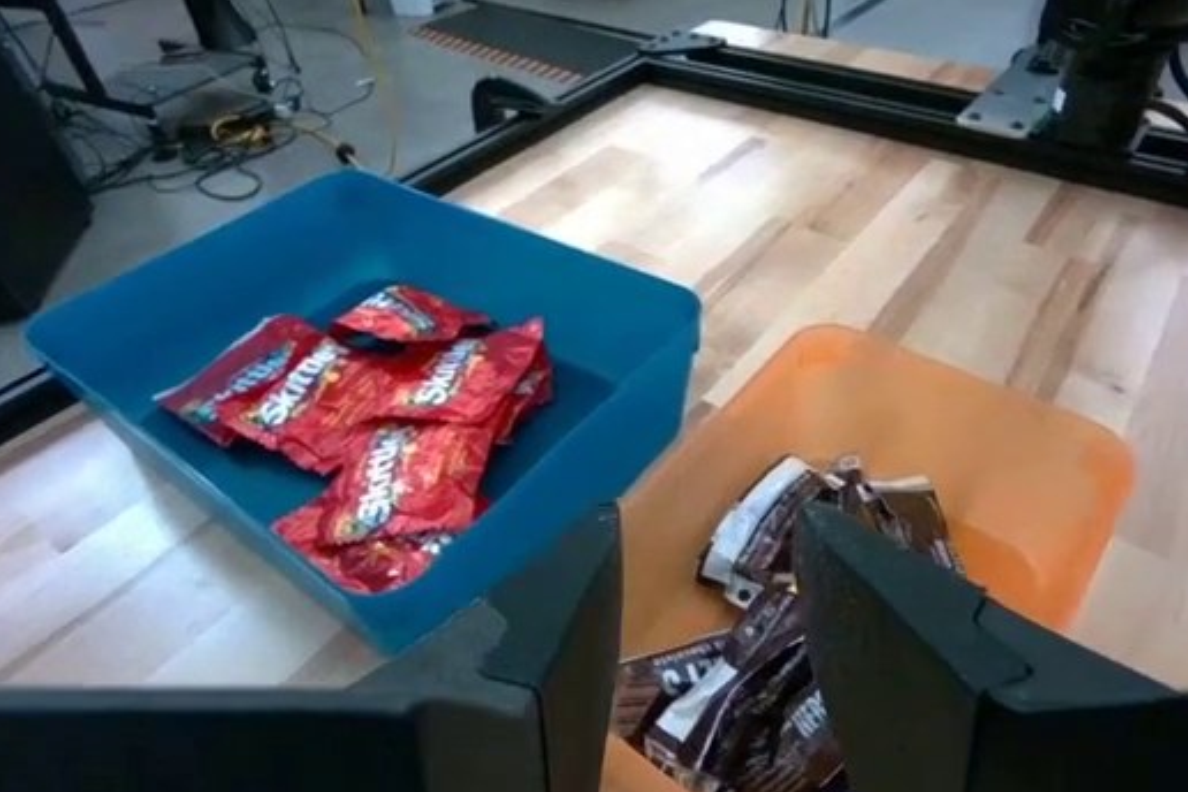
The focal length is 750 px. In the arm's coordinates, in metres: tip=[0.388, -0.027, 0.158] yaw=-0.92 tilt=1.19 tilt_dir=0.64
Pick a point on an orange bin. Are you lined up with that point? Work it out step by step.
Orange bin: at (1027, 466)
Where the gripper would land if it went straight down: below the picture
Offset right in the picture ≈ 0.135 m
Offset up in the picture ≈ 0.122 m
Picture right, in the arm's axes = (cos(yaw), sin(yaw)) = (cos(-0.92), sin(-0.92)) = (0.606, -0.796)
Picture up, in the arm's axes = (-sin(yaw), cos(yaw)) = (0.796, 0.606)
Move = offset right · picture right + offset up · picture up = 0.135 · (0.606, -0.796) + 0.122 · (0.796, 0.606) = (0.179, -0.034) m
Goal = tip + move = (0.388, -0.027) + (0.179, -0.034) = (0.567, -0.061) m
Length of the move = √(0.179² + (-0.034)²) = 0.182 m
Lined up (within 0.02 m)? 0.182 ≥ 0.02, so no
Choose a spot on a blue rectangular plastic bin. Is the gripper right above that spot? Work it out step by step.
Blue rectangular plastic bin: at (355, 233)
Where the gripper would land if it went straight down: below the picture
Offset right in the picture ≈ -0.179 m
Offset up in the picture ≈ 0.328 m
Picture right, in the arm's axes = (cos(yaw), sin(yaw)) = (cos(-0.92), sin(-0.92)) = (0.606, -0.796)
Picture up, in the arm's axes = (-sin(yaw), cos(yaw)) = (0.796, 0.606)
Move = offset right · picture right + offset up · picture up = -0.179 · (0.606, -0.796) + 0.328 · (0.796, 0.606) = (0.153, 0.341) m
Goal = tip + move = (0.388, -0.027) + (0.153, 0.341) = (0.541, 0.314) m
Length of the move = √(0.153² + 0.341²) = 0.374 m
Lined up (within 0.02 m)? 0.374 ≥ 0.02, so no
